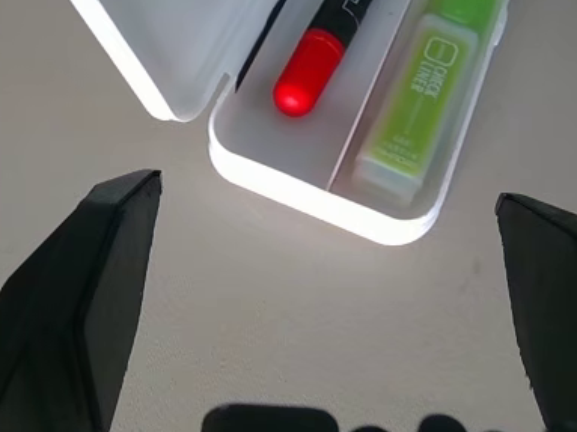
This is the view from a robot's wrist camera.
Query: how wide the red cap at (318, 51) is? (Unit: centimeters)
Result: 1.7 centimeters
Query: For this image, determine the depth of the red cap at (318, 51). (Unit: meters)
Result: 0.221 meters
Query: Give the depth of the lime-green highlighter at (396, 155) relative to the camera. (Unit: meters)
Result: 0.207 meters
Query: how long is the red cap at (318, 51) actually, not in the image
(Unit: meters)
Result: 0.034 meters
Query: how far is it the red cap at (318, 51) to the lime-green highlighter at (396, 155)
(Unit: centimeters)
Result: 4.9 centimeters
